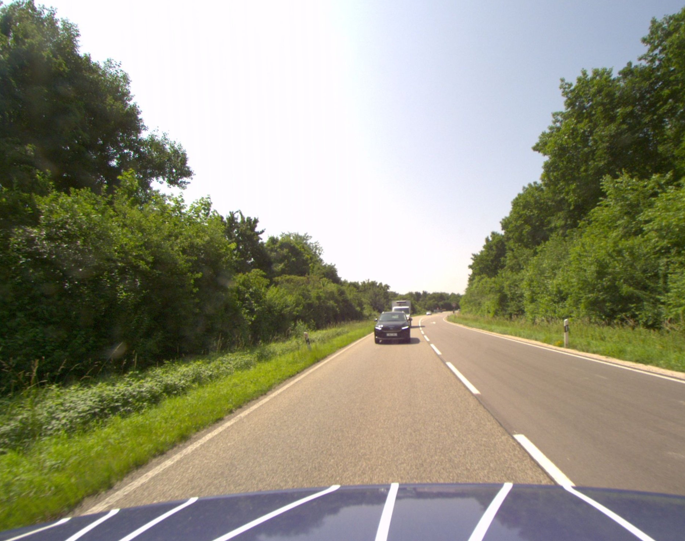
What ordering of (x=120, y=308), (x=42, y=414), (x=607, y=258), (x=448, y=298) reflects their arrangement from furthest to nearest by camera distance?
1. (x=448, y=298)
2. (x=607, y=258)
3. (x=120, y=308)
4. (x=42, y=414)

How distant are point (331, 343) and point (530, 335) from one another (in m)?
10.5

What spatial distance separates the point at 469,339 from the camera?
685 inches

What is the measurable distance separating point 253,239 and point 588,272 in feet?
94.8

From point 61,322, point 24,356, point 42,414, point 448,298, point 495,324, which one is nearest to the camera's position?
point 42,414

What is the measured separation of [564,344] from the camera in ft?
37.4

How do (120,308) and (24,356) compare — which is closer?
(24,356)

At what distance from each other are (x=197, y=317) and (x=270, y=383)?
23.4ft

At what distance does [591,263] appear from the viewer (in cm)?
1527

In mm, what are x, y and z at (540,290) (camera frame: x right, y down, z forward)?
(14321, 1368, 22264)

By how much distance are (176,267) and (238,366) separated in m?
4.78

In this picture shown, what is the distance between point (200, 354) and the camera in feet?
43.6

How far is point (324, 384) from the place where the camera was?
8159mm

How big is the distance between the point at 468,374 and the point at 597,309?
1378cm

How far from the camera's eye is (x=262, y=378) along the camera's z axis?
29.9ft

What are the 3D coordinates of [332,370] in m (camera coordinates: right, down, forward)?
(-0.25, 3.07, 10.17)

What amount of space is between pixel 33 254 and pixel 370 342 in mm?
13764

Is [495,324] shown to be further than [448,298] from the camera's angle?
No

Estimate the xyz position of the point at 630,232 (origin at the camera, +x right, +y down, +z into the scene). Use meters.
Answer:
(17.14, -2.37, 17.95)

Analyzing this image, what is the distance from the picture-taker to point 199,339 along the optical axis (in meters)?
13.5

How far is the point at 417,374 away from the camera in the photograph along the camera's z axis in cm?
864

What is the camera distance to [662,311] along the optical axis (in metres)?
11.6

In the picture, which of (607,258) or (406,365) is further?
(607,258)
